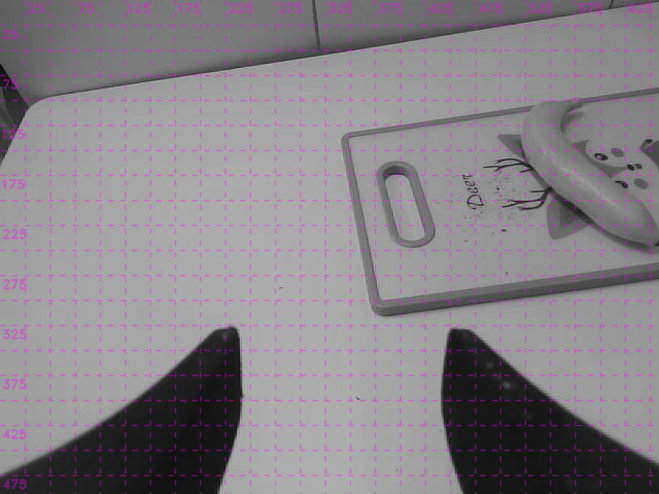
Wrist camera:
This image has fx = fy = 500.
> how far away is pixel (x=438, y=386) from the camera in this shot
0.359 m
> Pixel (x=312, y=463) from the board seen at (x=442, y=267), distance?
0.182 m
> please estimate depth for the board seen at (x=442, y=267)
0.419 m
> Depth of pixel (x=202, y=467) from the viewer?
0.092 m
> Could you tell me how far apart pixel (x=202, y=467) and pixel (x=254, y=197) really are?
0.425 m
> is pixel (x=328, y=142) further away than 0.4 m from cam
yes
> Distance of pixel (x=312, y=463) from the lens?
0.333 m
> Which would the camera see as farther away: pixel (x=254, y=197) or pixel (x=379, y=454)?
pixel (x=254, y=197)
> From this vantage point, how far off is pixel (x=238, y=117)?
0.601 m
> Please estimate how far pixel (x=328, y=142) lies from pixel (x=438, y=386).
0.293 m
